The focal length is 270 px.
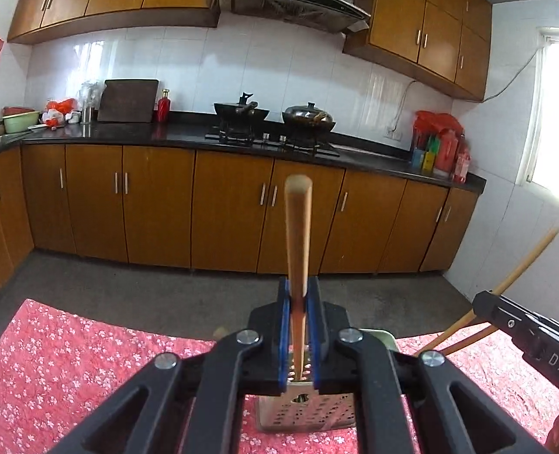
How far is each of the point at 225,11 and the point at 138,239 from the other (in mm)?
1476

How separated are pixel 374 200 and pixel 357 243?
284 millimetres

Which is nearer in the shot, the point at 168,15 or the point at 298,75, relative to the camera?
the point at 168,15

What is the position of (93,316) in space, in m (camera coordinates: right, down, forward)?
(-0.881, 0.422, 0.974)

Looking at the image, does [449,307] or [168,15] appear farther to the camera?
[449,307]

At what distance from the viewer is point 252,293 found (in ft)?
4.585

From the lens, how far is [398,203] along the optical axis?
1436 millimetres

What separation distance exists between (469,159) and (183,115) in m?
1.948

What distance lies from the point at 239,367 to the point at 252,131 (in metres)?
1.425

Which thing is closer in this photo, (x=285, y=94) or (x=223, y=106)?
(x=223, y=106)

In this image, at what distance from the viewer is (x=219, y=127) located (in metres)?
1.457

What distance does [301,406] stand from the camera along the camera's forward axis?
21.3 centimetres

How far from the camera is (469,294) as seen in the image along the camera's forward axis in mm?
1560

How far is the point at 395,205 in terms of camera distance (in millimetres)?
1439

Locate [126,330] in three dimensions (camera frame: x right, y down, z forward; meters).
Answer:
(-0.235, 0.156, 0.334)

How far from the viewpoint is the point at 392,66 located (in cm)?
149.8

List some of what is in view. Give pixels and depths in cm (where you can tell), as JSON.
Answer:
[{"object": "grey floor", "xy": [169, 293], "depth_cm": 126.6}, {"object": "wooden chopstick", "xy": [298, 232]}, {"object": "red floral tablecloth", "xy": [61, 366]}, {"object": "perforated utensil holder", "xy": [308, 412], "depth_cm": 22.2}]

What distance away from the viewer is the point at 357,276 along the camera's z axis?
1.704m
